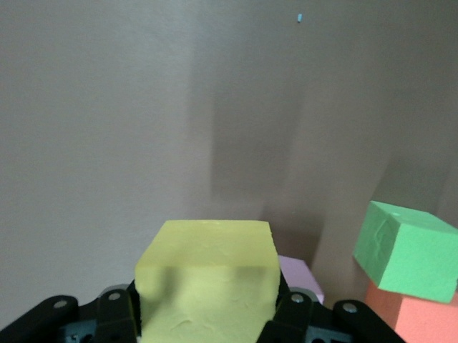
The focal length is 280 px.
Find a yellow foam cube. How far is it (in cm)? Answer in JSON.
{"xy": [207, 274], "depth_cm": 11.2}
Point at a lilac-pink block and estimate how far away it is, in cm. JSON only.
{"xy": [298, 275], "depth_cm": 23.4}
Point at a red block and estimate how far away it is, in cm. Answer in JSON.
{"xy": [422, 321], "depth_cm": 23.6}
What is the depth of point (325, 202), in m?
0.270
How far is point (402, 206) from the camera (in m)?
0.275
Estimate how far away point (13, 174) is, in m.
0.247
